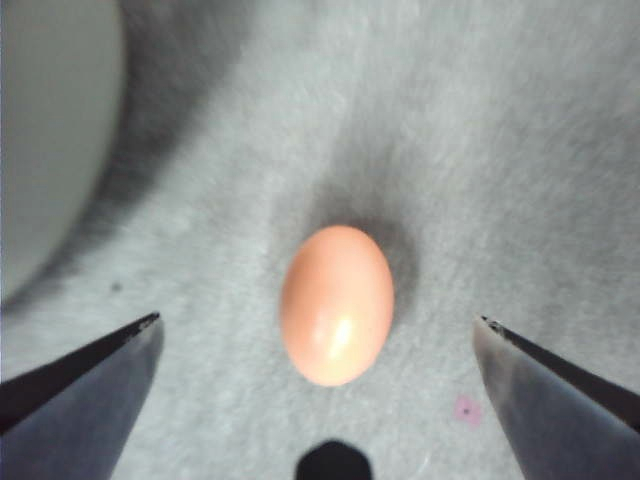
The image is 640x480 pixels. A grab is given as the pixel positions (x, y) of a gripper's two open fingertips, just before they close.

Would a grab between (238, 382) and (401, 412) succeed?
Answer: No

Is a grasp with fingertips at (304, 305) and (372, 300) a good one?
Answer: No

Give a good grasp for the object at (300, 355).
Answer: [[260, 304], [418, 301]]

